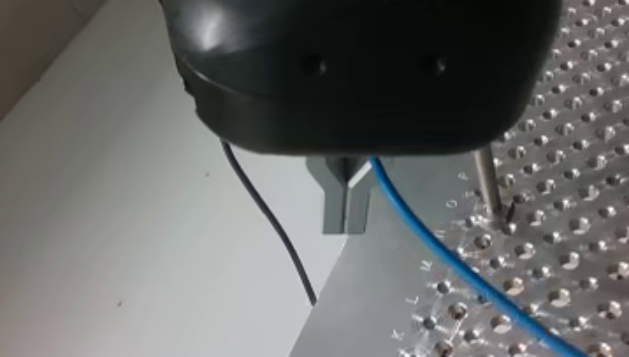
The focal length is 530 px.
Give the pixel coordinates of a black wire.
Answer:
(273, 218)

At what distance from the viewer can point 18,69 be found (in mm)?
2227

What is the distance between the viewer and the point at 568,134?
0.970 ft

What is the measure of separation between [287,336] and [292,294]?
0.09 metres

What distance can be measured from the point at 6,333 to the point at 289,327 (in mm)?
823

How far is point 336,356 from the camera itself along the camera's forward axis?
26.2 cm

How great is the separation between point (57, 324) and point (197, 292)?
407mm

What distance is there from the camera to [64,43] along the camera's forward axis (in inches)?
92.84

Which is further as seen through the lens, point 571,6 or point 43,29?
point 43,29

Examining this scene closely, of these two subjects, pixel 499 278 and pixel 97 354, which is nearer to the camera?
pixel 499 278

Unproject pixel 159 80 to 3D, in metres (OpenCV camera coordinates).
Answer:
(-0.541, -0.342, 1.863)

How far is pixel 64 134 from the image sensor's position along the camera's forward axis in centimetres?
189.0

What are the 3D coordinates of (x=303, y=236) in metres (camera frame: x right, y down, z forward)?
(-0.026, 0.131, 1.202)

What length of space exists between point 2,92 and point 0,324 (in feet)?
3.84

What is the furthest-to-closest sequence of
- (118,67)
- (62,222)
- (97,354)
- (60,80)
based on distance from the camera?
(60,80) → (118,67) → (62,222) → (97,354)

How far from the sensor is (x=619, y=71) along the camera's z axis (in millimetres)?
310

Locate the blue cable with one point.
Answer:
(462, 271)

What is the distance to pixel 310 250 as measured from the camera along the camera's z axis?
1.17m

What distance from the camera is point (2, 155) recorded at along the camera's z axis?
198.0 cm
